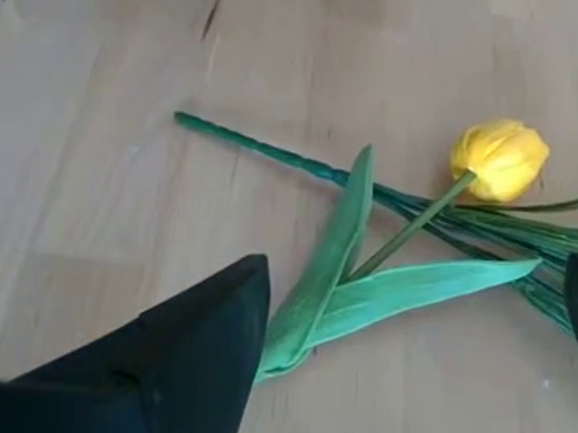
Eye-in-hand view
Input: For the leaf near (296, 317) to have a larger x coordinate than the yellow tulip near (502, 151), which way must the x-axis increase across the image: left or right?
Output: left
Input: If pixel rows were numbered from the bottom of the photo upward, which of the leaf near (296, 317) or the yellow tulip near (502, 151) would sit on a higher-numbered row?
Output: the yellow tulip
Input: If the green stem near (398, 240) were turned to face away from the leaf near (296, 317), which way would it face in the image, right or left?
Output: right
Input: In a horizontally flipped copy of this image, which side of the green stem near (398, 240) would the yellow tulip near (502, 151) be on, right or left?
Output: left
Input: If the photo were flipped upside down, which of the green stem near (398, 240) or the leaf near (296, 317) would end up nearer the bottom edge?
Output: the green stem
